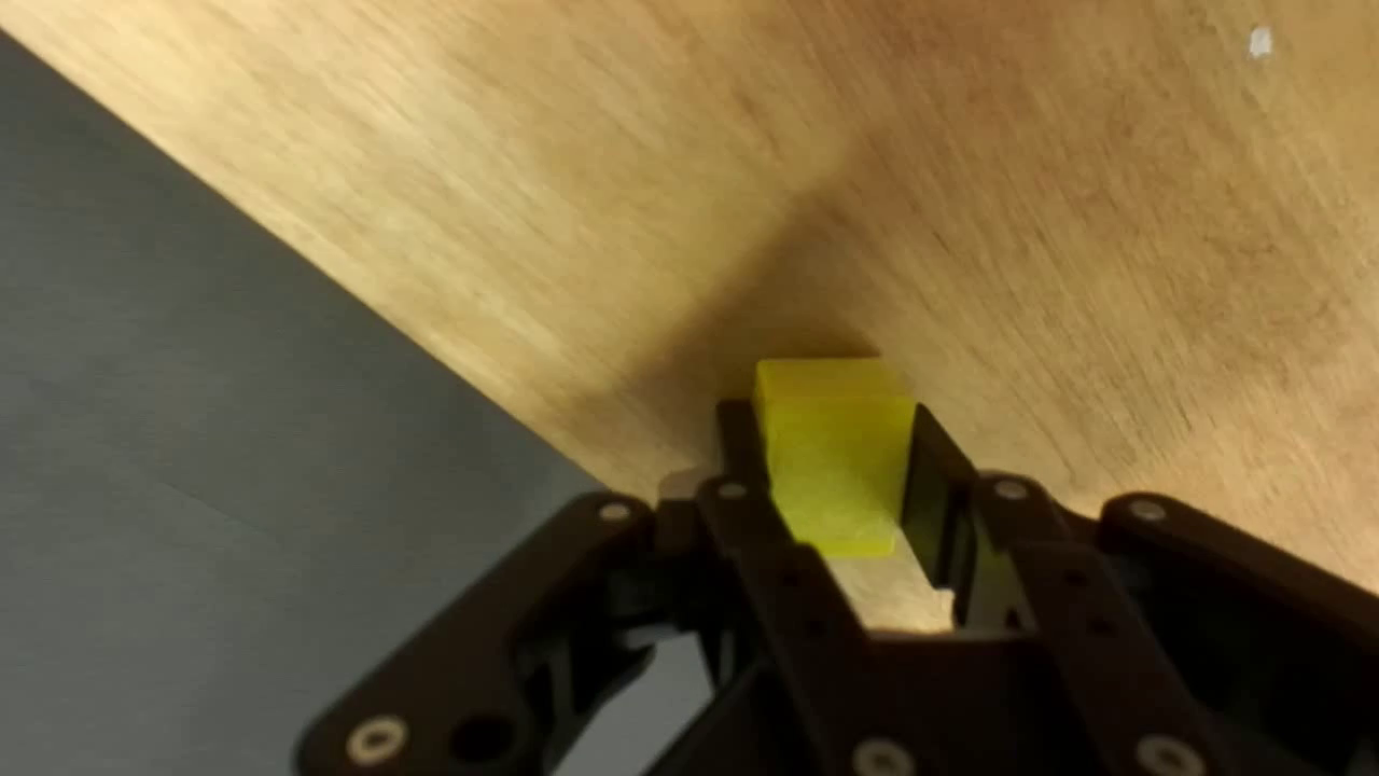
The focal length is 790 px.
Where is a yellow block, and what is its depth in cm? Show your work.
Position in the image: (835, 407)
Opposite edges: (834, 359), (834, 555)
Span in the image = 555 - 359 = 196 px
Physical span ≈ 3.9 cm
Depth = focal length × physical span / span in the image = 790 × 3.9 / 196 = 15.7 cm
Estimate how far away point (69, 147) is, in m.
0.14
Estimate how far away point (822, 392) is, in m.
0.15
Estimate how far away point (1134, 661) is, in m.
0.08
